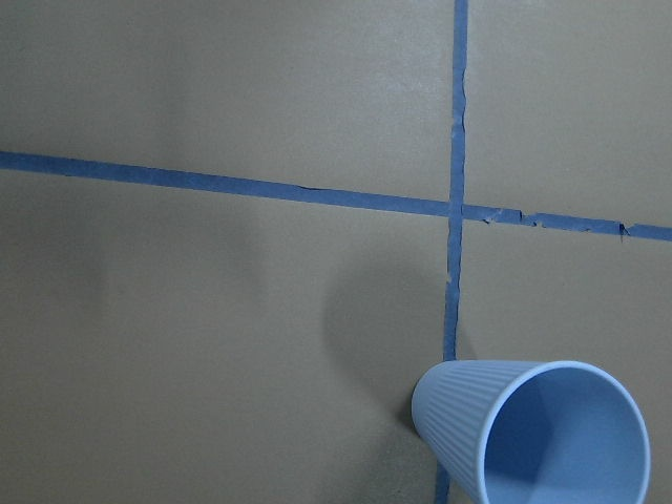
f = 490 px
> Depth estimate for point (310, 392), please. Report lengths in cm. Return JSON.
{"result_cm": 29.2}
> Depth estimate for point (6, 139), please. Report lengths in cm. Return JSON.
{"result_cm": 26.9}
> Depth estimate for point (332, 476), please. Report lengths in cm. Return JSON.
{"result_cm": 29.0}
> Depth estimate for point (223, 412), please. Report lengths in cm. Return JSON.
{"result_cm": 28.1}
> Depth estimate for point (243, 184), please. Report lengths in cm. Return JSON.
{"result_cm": 29.4}
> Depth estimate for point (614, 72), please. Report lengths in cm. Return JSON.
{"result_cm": 35.5}
